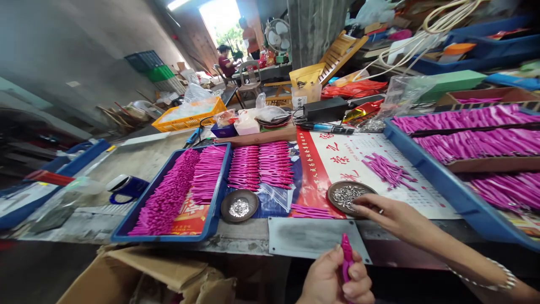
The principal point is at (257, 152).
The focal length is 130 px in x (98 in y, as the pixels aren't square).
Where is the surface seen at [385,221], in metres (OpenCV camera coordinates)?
(0.215, 0.154, 0.224)

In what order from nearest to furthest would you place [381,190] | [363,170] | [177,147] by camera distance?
[381,190]
[363,170]
[177,147]

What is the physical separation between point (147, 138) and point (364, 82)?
143.4 centimetres

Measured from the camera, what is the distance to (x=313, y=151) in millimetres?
510

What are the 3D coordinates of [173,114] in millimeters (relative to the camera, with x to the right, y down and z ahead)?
(-643, -379, 1017)

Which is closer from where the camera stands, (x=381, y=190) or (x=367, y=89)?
(x=381, y=190)

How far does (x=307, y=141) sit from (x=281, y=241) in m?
0.445

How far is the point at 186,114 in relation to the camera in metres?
1.009

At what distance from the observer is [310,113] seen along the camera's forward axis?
59.4cm

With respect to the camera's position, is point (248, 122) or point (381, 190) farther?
point (248, 122)

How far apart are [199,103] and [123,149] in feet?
2.378

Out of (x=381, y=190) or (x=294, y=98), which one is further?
(x=294, y=98)

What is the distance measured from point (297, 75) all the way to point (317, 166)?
2.075ft

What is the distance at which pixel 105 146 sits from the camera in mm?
1089

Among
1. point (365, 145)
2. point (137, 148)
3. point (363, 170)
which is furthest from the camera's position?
point (137, 148)

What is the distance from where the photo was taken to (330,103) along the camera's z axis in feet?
1.906

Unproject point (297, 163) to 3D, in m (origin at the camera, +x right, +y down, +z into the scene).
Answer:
(0.145, 0.054, 0.482)

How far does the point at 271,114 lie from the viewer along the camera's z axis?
1.651 ft

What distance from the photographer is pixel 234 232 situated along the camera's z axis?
359 millimetres

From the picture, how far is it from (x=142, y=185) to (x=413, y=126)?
0.976m

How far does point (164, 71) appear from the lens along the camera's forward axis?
10.731 feet

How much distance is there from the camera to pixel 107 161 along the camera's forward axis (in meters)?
0.914

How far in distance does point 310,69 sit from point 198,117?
753mm
